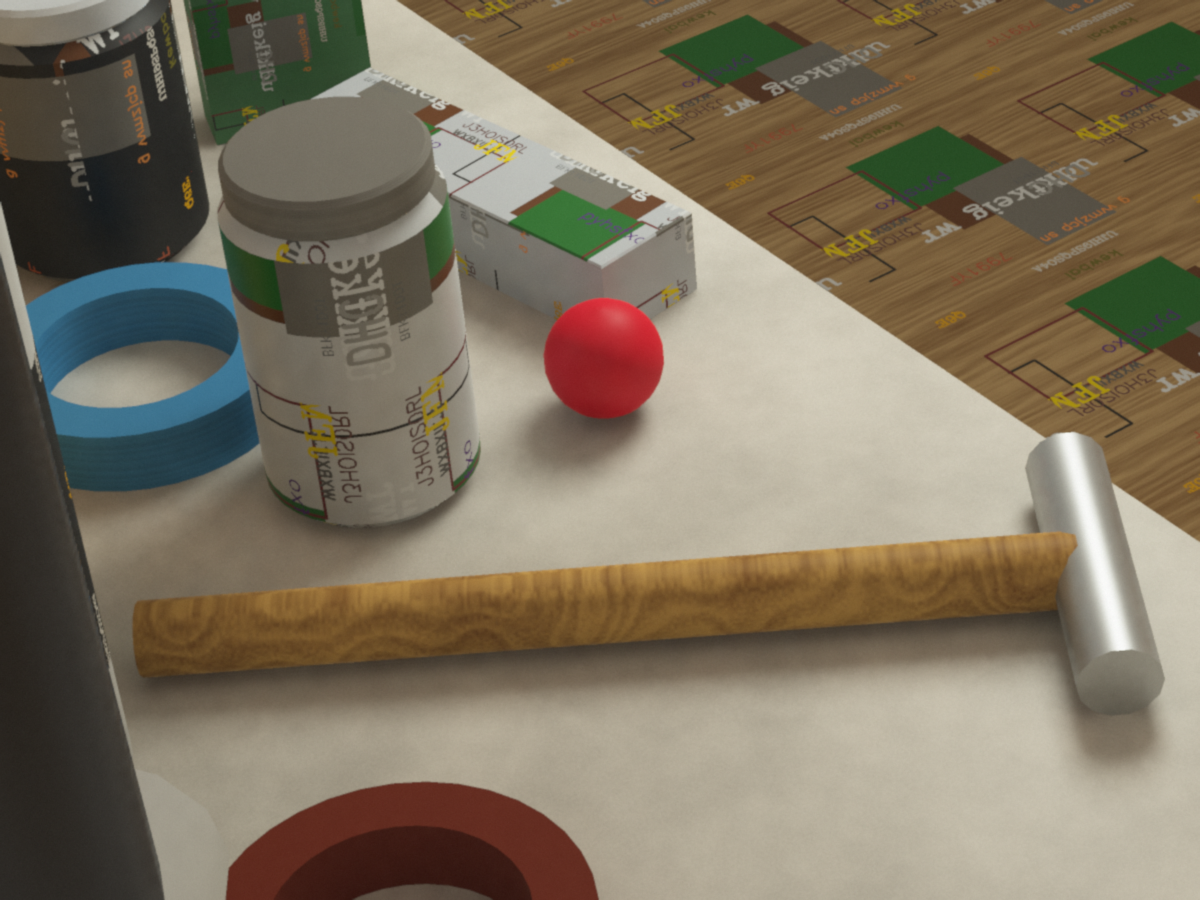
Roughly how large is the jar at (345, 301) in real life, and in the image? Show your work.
Physical size ≈ 14.6 cm
Opposite edges: (318, 98), (375, 526)
Apparent size = √((375 - 318)² + (526 - 98)²) = 432 px
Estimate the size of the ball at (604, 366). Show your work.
Physical size ≈ 4.2 cm
Opposite edges: (604, 298), (604, 418)
Apparent size = 418 - 298 = 120 px
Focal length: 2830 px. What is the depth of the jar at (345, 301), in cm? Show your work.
Distance from the camera = focal length · physical size / apparent size = 2830 · 14.6 / 432 = 95.6 cm
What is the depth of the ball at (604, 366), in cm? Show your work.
Distance from the camera = focal length · physical size / apparent size = 2830 · 4.2 / 120 = 99.0 cm
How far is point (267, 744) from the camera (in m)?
0.888
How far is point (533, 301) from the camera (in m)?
1.069
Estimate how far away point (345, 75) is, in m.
1.187
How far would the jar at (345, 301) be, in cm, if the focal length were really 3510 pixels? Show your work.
Distance from the camera = focal length · physical size / apparent size = 3510 · 14.6 / 432 = 118.6 cm
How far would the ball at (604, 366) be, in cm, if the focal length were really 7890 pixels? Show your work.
Distance from the camera = focal length · physical size / apparent size = 7890 · 4.2 / 120 = 276.1 cm
